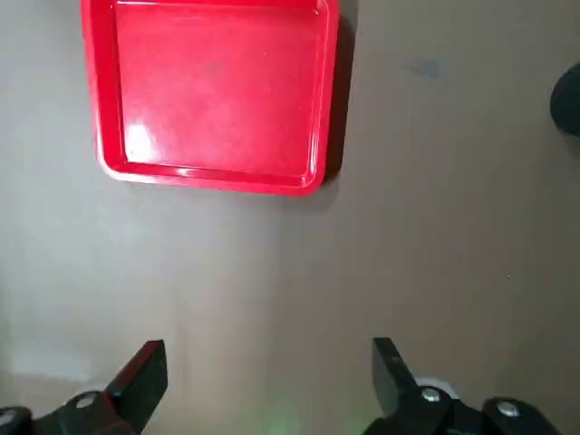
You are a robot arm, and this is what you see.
Relative to where the hand is now, is the red tray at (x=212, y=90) left or right?
left
65 centimeters forward along the gripper axis — would that still leave it short of the red tray? Write 1 for yes and 0 for no.
0
The red tray relative to the end effector axis, up/down, as seen from the wrist camera? Report lengths in cm. Round it.
19 centimeters up
